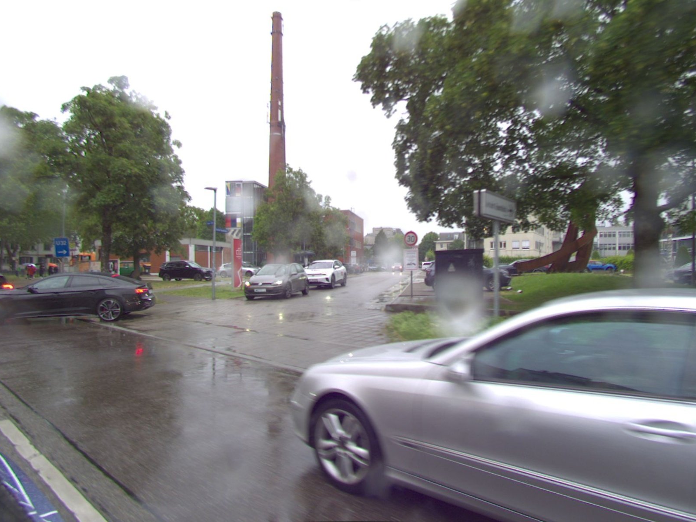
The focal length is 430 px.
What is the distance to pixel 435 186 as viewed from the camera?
9.41 metres

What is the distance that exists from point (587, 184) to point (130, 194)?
55.4 ft

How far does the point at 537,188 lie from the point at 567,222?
71.7 inches

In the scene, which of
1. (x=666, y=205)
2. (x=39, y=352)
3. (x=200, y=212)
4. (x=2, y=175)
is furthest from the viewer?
(x=2, y=175)

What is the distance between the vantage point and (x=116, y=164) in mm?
15738

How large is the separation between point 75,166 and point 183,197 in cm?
385

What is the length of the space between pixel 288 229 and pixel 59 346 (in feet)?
81.9

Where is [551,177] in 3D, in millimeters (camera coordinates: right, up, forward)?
(5862, 2346, 12339)

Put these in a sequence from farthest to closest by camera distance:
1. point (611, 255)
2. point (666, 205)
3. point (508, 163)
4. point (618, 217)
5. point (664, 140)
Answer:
point (611, 255), point (618, 217), point (508, 163), point (666, 205), point (664, 140)

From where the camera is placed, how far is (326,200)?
143 feet

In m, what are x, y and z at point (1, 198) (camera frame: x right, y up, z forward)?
(-29.43, 5.22, 37.52)

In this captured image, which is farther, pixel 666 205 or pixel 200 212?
pixel 200 212

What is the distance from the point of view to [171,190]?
60.1 feet

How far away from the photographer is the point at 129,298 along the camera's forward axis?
41.8ft

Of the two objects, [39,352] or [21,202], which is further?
[21,202]

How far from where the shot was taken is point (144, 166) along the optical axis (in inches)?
703

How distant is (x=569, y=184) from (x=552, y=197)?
82.7 inches

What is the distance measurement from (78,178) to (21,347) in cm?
926

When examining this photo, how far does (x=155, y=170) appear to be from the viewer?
17.4 metres

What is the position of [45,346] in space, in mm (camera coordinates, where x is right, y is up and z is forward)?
(-5996, -1662, 8776)

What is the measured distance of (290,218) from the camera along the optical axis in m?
32.5

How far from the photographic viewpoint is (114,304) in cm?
1266

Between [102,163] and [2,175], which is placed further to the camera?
[2,175]
